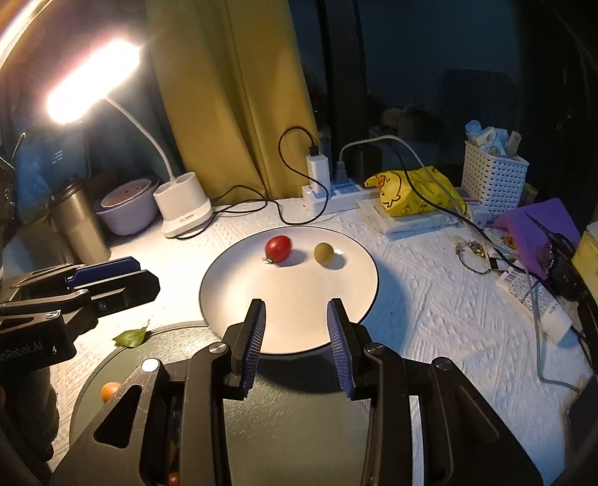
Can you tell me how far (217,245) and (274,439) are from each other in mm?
272

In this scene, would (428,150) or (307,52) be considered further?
(428,150)

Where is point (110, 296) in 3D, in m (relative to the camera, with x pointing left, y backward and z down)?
(0.097, -0.089, 0.027)

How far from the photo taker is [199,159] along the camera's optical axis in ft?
1.252

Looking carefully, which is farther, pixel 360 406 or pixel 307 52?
pixel 307 52

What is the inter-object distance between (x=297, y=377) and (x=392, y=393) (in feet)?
0.432

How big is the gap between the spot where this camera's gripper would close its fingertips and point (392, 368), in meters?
0.072

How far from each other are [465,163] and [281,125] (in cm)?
33.0

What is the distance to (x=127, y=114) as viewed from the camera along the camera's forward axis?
0.238 meters

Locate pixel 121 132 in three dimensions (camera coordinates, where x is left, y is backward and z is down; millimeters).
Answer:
(395, -361, -251)

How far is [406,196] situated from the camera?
27.5 centimetres

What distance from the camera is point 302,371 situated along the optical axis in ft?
0.554

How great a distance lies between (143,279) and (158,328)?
0.144 metres

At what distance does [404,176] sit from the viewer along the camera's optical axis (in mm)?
292

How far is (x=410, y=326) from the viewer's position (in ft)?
0.612

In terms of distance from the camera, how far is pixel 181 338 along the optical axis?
7.94 inches

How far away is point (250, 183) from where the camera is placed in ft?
1.393

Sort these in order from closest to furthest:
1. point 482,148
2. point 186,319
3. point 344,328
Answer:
point 344,328
point 186,319
point 482,148

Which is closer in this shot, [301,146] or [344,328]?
[344,328]

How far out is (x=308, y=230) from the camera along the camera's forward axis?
287 mm

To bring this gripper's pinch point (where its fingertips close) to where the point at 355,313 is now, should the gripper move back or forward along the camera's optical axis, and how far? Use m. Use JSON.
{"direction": "forward", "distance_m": 0.057}

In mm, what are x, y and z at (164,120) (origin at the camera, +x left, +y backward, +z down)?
(248, -336, -234)

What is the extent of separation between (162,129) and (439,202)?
48.3cm

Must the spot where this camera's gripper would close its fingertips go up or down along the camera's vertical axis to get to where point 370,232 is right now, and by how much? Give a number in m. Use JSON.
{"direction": "up", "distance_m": 0.053}

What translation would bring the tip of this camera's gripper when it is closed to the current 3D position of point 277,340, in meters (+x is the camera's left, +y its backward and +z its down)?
(0.018, -0.061, 0.048)

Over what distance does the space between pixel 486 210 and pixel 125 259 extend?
0.448 m

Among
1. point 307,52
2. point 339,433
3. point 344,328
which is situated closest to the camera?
point 344,328
